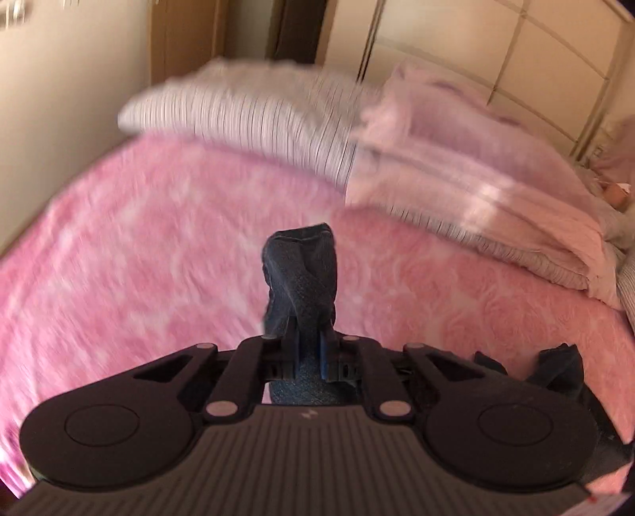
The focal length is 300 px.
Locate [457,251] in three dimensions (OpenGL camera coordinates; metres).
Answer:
(0.320, 0.002, -0.581)

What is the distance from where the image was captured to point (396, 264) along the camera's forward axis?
20.66 inches

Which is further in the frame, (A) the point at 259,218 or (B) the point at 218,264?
(A) the point at 259,218

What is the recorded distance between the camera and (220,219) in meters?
0.51

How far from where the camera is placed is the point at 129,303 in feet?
1.18

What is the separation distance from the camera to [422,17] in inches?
49.77

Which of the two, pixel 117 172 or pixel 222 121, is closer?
pixel 117 172

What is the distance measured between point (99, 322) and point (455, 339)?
0.55 m

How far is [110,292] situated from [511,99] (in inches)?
83.99

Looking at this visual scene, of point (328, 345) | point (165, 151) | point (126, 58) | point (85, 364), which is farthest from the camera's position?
point (126, 58)

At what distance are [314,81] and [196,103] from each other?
12.99 inches

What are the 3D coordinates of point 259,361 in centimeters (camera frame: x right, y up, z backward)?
(-1.5, -3.3, -8.4)

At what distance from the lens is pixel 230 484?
0.124ft

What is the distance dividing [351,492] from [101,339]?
402 millimetres

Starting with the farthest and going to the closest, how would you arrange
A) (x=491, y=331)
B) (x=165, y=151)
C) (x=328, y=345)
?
(x=165, y=151), (x=491, y=331), (x=328, y=345)

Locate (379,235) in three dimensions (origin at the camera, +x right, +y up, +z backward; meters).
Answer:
(0.138, 0.035, -0.568)

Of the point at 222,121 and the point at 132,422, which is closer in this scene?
the point at 132,422

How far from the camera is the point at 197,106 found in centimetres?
60.2

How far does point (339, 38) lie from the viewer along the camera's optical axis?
4.958 ft

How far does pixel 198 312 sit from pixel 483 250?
23.30 inches

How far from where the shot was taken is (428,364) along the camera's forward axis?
0.08m

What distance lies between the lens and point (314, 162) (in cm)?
62.7

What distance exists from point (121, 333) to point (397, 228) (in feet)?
1.75
